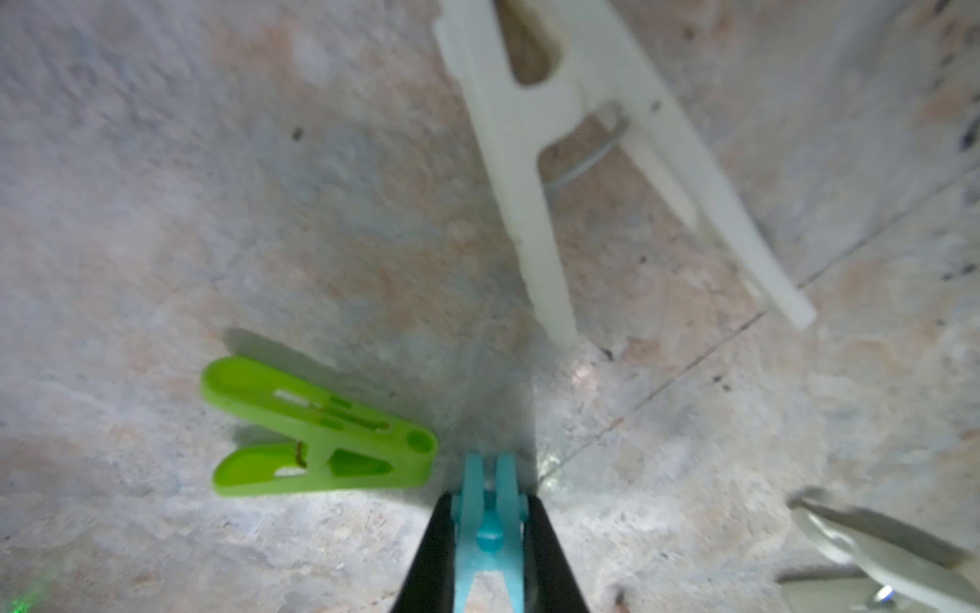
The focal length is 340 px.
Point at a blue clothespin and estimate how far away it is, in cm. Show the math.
Position in the image: (488, 514)
Endpoints: (457, 533), (521, 533)
Span in pixels = 521 − 457 = 64 px
Actual span ≈ 1.5 cm
Distance from the camera = focal length × actual span / span in pixels = 340 × 1.5 / 64 = 8.0 cm
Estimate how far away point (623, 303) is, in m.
0.071
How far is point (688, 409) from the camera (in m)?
0.084
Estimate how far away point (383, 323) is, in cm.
7.2
